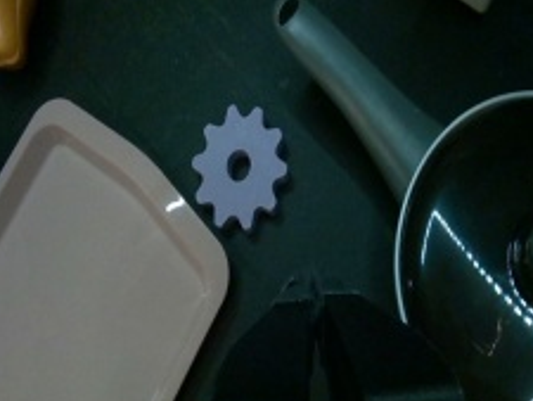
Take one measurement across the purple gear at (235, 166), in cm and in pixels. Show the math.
True size ≈ 5.3 cm
Opposite edges: (192, 163), (284, 171)
Apparent size = sqrt((284 - 192)^2 + (171 - 163)^2) = 92 px
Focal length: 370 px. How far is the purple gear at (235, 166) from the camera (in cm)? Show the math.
Depth = focal length * true size / apparent size = 370 * 5.3 / 92 = 21.3 cm
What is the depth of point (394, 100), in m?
0.17
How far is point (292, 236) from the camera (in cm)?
20.1
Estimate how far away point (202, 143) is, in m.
0.22
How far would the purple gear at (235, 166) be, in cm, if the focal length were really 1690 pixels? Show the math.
Depth = focal length * true size / apparent size = 1690 * 5.3 / 92 = 97.4 cm
